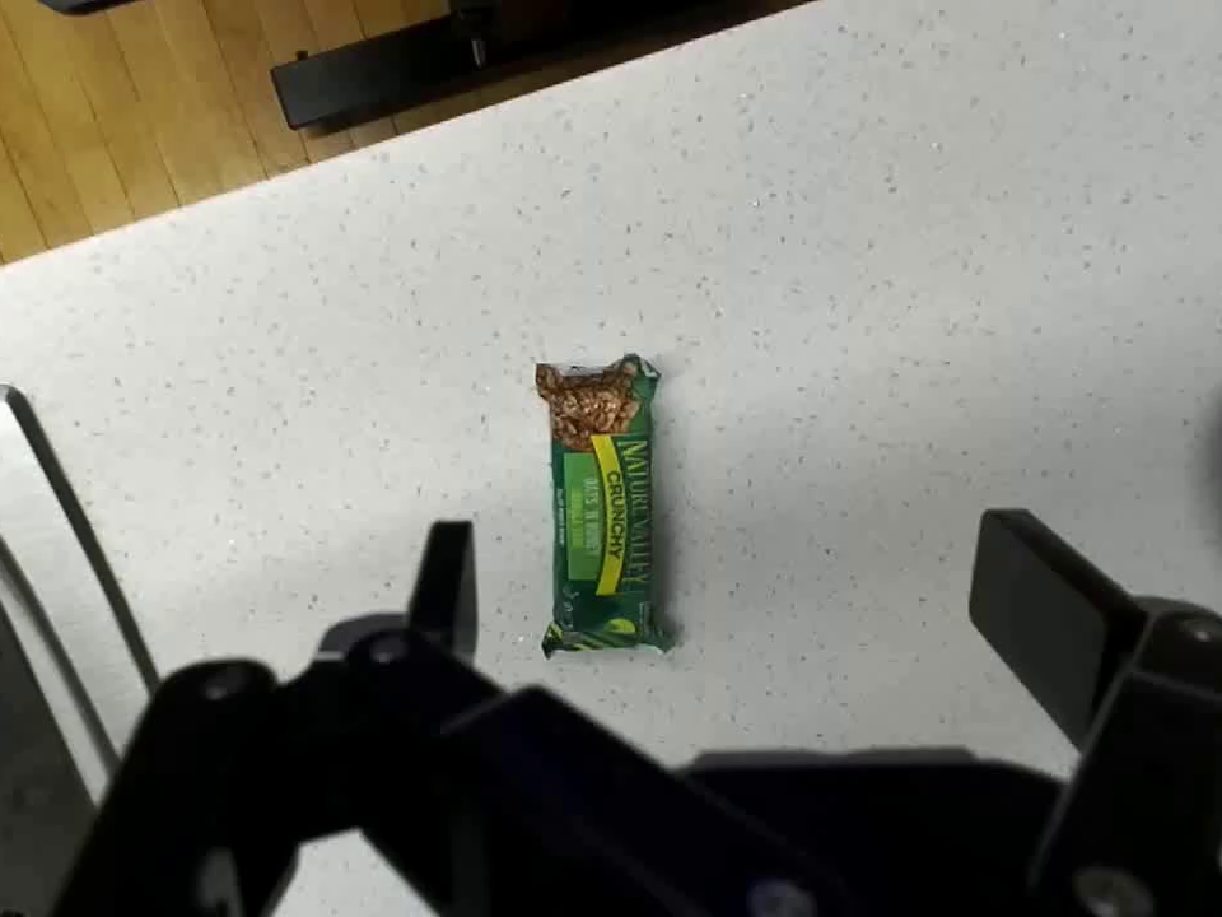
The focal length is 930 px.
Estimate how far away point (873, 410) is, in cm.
39.4
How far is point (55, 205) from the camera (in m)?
1.162
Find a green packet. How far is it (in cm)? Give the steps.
Position in the image: (601, 399)
Edge pixels: (594, 369), (607, 647)
Apparent span = sqrt((607 - 594)^2 + (647 - 369)^2) = 278 px
Real span: about 11.6 cm
Distance from the camera = focal length * real span / apparent span = 930 * 11.6 / 278 = 38.8 cm
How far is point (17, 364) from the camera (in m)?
0.369
